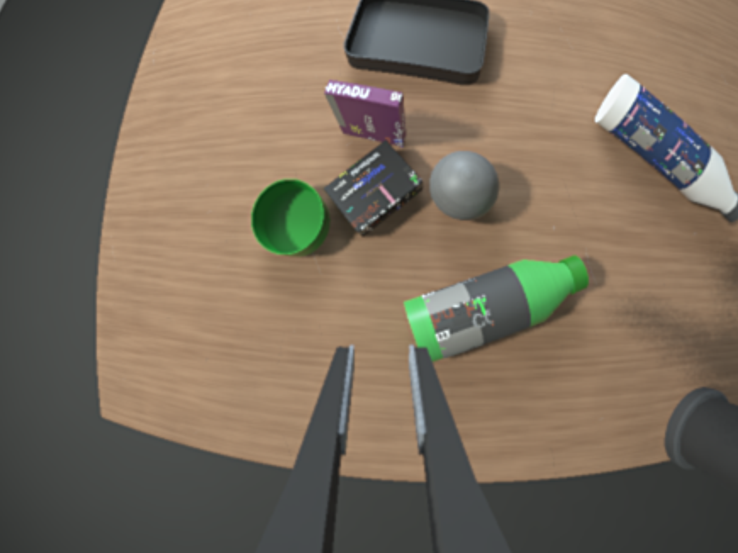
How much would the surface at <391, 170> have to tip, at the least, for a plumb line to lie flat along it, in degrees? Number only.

90

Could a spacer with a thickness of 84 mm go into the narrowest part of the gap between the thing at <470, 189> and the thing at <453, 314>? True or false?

false

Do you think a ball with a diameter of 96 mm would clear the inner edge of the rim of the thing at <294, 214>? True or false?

false

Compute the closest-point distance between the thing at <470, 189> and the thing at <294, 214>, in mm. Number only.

88

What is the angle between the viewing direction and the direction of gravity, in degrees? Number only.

8

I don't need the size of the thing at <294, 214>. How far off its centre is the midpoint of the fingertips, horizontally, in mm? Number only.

127

